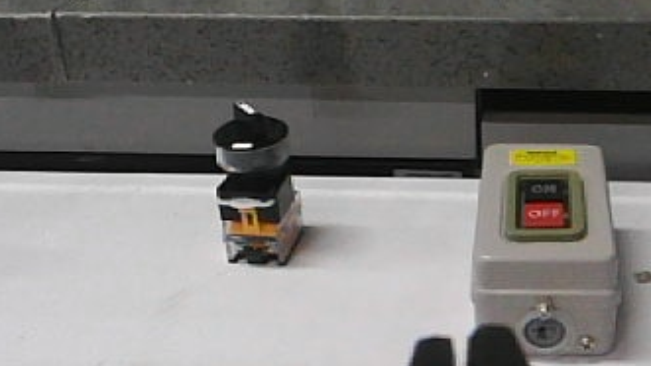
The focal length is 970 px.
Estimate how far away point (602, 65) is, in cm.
49.2
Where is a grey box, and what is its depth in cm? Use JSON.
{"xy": [545, 248], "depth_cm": 38.1}
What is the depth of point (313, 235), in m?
0.489
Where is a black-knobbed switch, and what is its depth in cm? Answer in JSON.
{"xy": [256, 195], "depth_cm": 44.6}
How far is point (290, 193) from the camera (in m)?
0.466
